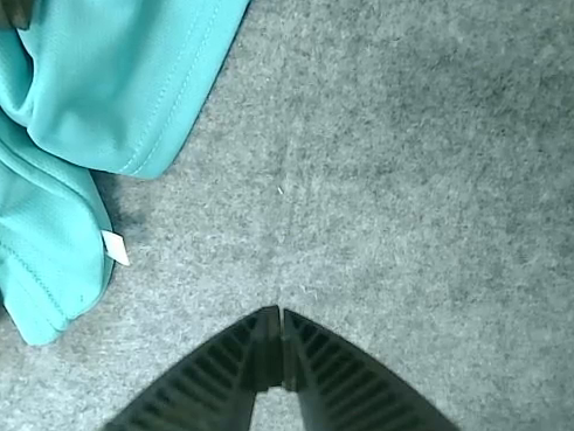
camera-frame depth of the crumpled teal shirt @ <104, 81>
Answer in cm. As far as I can tell, the crumpled teal shirt @ <104, 81> is 19.7 centimeters from the camera.
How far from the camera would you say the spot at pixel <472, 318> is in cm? The image puts the spot at pixel <472, 318> at a depth of 22.7 centimeters.
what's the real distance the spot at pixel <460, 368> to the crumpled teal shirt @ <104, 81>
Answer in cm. As the crow flies, the spot at pixel <460, 368> to the crumpled teal shirt @ <104, 81> is 18.9 centimeters.
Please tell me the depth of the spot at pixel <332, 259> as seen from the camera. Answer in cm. The spot at pixel <332, 259> lies at roughly 22.6 centimeters from the camera.
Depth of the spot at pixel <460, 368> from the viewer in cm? Along the camera's viewing axis, the spot at pixel <460, 368> is 23.2 centimeters out.
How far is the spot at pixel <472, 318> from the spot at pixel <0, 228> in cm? In the real scene, the spot at pixel <472, 318> and the spot at pixel <0, 228> are separated by 20.4 centimeters, point to point.
